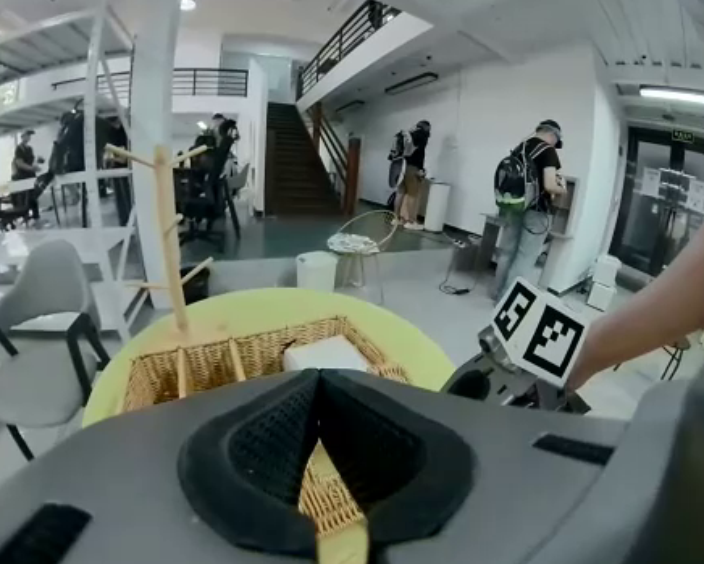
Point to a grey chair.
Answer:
[42,338]

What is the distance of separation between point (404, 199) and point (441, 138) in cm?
110.6

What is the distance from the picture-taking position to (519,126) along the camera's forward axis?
227.4 centimetres

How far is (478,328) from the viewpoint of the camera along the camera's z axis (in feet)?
6.068

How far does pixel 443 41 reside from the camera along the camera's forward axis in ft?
6.972

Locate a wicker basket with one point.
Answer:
[326,490]

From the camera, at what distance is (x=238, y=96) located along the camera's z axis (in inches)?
181.03

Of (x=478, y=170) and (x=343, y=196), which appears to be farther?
(x=343, y=196)

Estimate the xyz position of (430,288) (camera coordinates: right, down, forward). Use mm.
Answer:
(770, 71, 2402)

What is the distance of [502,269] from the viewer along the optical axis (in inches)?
83.07

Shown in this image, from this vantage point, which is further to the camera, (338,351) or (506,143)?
(506,143)

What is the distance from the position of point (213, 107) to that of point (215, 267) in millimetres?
5474

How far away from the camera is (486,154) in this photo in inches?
107.84

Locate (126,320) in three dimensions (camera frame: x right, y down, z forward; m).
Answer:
(-1.339, 0.283, 1.115)

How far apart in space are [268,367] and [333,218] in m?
3.174

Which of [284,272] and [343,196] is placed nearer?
[284,272]

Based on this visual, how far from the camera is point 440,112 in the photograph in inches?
122.72

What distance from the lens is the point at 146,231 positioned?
4.007 ft

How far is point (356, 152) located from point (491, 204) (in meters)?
2.045
